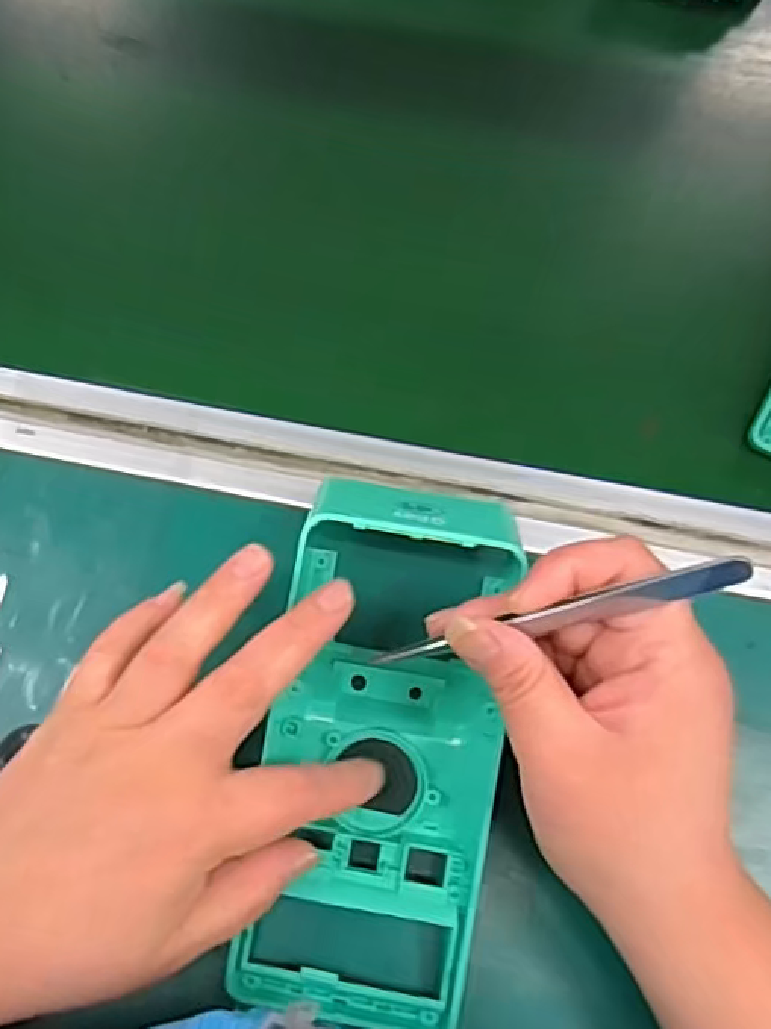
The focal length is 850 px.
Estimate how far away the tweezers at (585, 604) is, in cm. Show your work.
Edges: (373, 661), (752, 566)
Real span across the view ≈ 12.1 cm
Span in the image = sqrt((752 - 373)^2 + (661 - 566)^2) = 391 px
Depth = focal length * real span / span in the image = 850 * 12.1 / 391 = 26.3 cm
